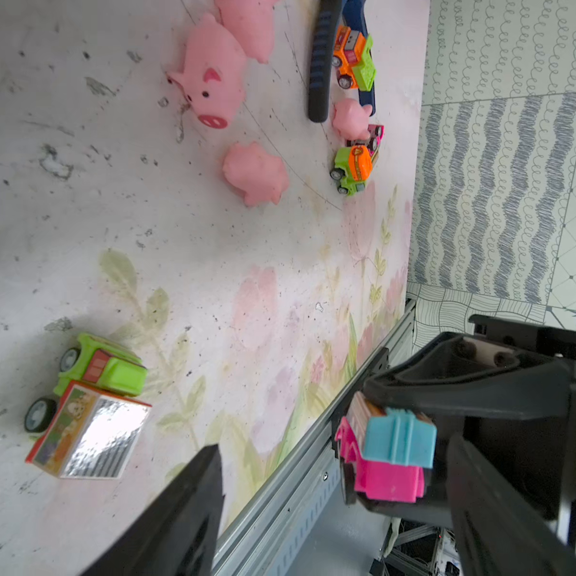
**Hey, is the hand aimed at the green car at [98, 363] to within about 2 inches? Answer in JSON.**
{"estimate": false}

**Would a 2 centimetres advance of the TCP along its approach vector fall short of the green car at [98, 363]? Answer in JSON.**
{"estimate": true}

